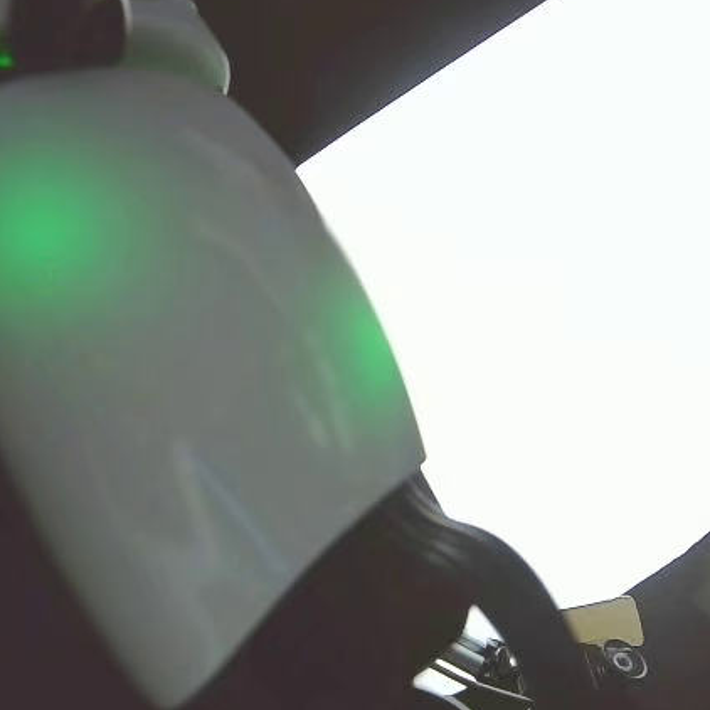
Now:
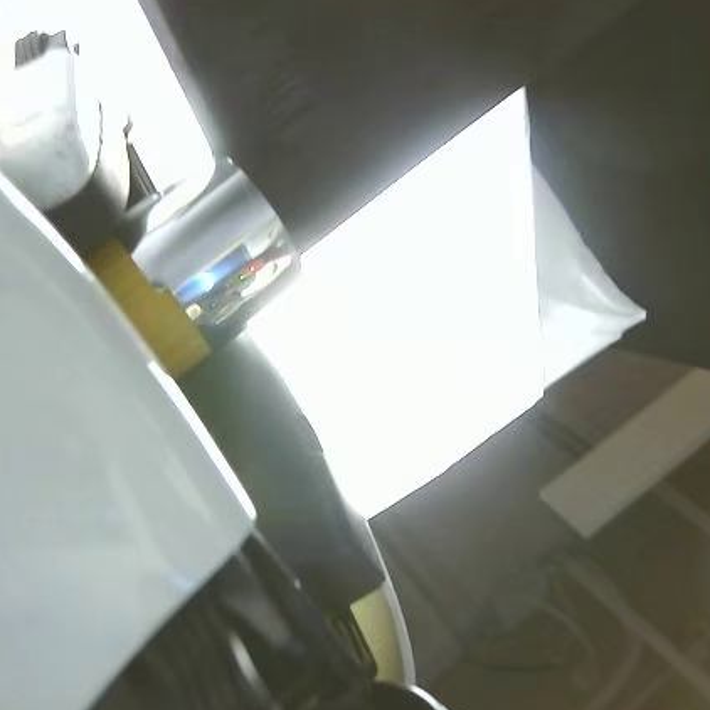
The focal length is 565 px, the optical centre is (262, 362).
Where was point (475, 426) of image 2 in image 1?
out of view
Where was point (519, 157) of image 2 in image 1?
out of view
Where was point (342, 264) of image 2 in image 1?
[615, 290]
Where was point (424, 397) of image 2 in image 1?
[670, 460]
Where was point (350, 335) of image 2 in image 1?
[609, 379]
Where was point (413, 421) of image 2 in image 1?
[653, 490]
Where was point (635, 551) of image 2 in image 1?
out of view
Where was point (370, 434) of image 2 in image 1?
[607, 506]
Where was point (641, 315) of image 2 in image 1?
out of view
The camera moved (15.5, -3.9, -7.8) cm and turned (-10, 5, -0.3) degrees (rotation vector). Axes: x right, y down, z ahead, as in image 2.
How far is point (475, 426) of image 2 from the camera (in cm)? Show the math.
Same point in image 1: out of view, so can't triangulate
Depth by eye ≈ 69.8 cm
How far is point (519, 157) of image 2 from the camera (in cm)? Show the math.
Same point in image 1: out of view, so can't triangulate
Depth by eye ≈ 47.8 cm
